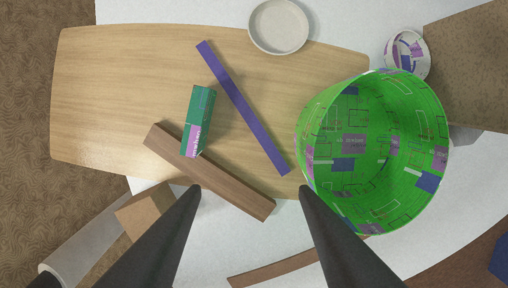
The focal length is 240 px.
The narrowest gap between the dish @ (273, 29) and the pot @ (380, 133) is 0.057 meters.
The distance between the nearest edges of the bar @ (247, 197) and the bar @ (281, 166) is 0.032 meters.
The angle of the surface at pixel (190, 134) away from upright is 90°.
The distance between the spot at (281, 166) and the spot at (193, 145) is 0.115 meters.
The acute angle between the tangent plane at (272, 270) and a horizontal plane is 0°.
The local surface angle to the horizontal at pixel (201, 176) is 0°.
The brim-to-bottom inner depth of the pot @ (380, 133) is 0.104 meters.
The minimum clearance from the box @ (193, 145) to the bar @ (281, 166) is 0.008 meters.
